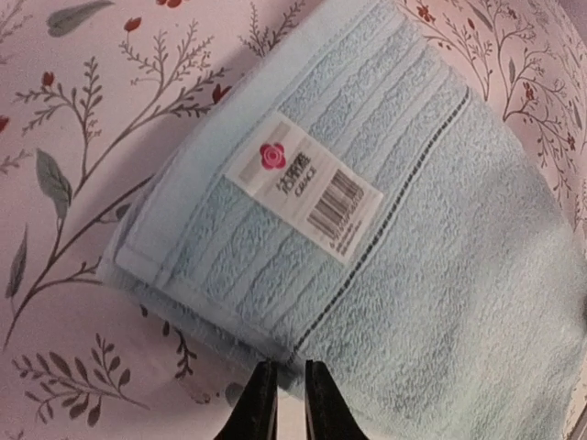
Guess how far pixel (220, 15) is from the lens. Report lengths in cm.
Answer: 11.4 cm.
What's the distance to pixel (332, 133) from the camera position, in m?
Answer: 0.112 m.
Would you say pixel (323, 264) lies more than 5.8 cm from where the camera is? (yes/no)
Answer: Yes.
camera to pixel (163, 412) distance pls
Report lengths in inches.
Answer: 3.7 in.
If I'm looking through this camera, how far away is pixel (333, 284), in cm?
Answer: 10.6 cm.
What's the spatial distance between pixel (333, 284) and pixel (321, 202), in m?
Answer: 0.029 m.
